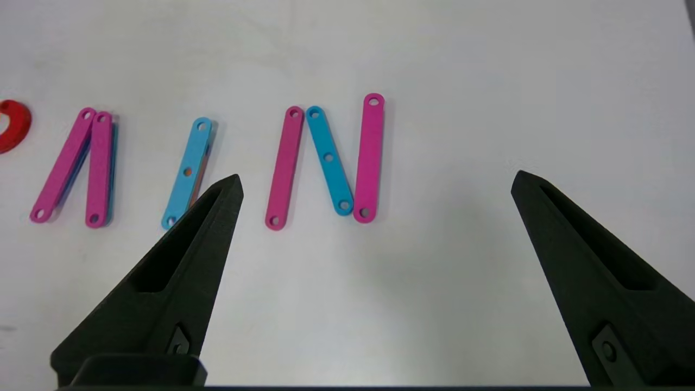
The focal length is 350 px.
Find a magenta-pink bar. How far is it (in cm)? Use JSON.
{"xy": [58, 177], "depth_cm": 35.6}
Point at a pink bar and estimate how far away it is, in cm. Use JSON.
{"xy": [372, 110], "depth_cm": 34.0}
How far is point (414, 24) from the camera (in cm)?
38.3
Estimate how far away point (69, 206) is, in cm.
35.6
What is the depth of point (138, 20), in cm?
43.0
